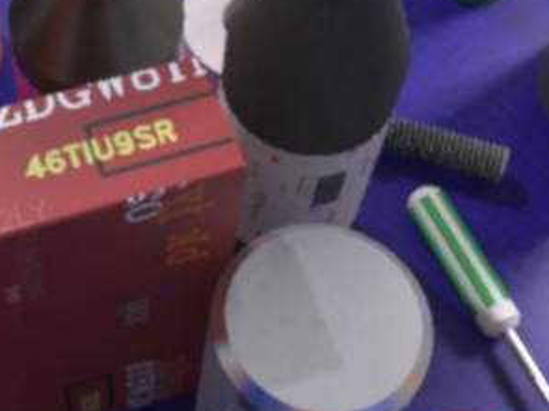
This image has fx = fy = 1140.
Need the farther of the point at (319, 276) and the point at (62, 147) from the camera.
Farther: the point at (319, 276)

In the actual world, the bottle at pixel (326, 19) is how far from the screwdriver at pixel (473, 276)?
Best guess: 17.6 centimetres.

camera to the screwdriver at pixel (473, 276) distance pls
Close to 47.2 centimetres.

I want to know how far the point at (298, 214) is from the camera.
About 41.1 centimetres.

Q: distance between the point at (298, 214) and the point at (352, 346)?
The distance is about 8.4 centimetres.

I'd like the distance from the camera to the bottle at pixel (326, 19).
It's 33.0 centimetres away.

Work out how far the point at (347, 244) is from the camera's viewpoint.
Approximately 35.3 centimetres.

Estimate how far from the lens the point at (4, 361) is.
The camera is 35.8 centimetres from the point at (4, 361).

